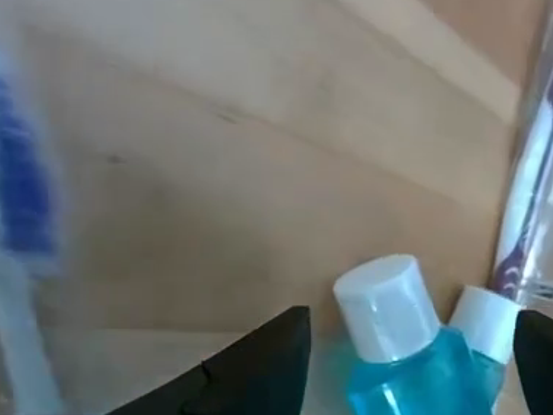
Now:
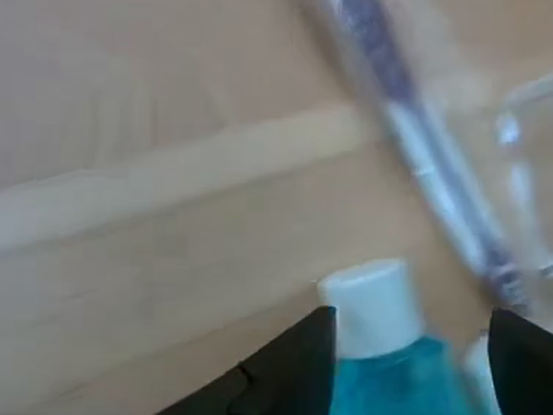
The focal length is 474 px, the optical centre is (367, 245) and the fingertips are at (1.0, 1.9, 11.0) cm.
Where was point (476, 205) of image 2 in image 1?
[532, 216]
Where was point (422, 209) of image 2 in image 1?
[503, 190]
